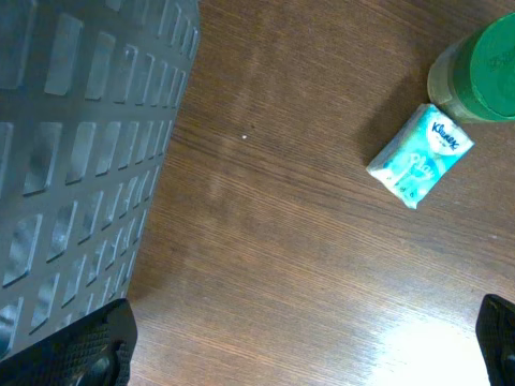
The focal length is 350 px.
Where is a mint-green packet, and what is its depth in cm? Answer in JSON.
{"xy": [430, 144], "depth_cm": 27.6}
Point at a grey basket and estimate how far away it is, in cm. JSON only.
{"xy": [77, 69], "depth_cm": 12.2}
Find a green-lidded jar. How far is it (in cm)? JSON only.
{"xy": [499, 78], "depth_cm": 21.8}
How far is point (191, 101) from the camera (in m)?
0.305
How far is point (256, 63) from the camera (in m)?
0.299
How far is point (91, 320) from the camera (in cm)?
8.1
